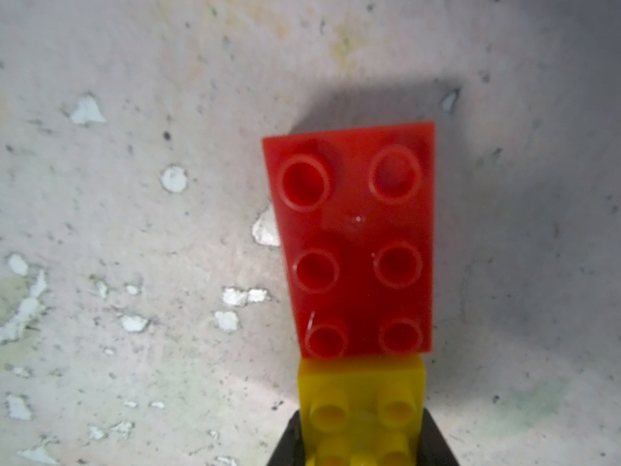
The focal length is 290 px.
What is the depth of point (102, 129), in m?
0.07
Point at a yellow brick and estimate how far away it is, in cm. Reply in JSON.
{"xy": [359, 417], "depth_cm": 7.4}
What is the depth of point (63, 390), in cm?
10.4
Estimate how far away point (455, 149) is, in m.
0.07
